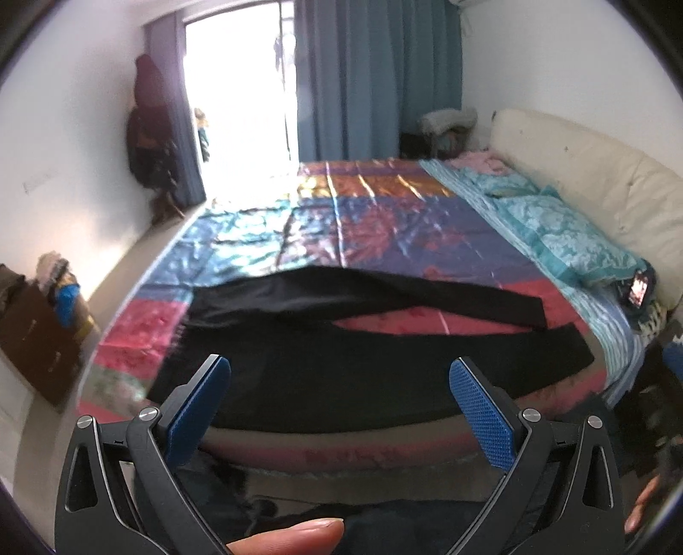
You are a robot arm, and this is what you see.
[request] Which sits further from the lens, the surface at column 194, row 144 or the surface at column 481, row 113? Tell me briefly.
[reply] The surface at column 194, row 144 is further.
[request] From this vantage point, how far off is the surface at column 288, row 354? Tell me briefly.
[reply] It's 0.44 metres away.
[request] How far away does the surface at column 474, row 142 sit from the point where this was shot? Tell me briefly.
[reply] 1.92 metres.
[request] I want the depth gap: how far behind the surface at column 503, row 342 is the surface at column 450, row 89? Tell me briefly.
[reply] The gap is 1.46 metres.
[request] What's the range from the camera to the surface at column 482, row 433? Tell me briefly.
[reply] Roughly 0.07 metres.
